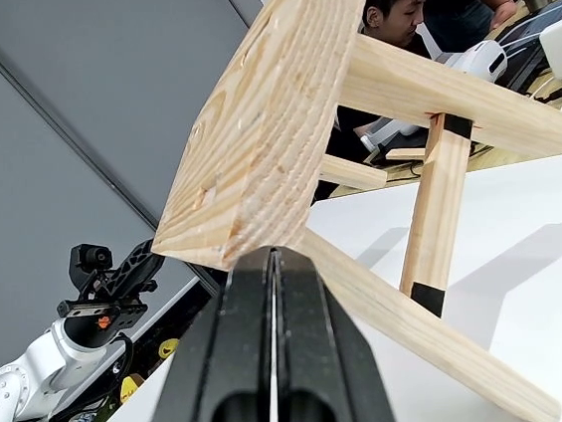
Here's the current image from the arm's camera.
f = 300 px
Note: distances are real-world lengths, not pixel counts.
Length of the straight line joining point (254, 284) and point (451, 243)? -> 5.8 inches
What is the distance between the camera and point (407, 172)? -> 23.9 inches
What is the depth value of point (451, 243)? -> 7.0 inches
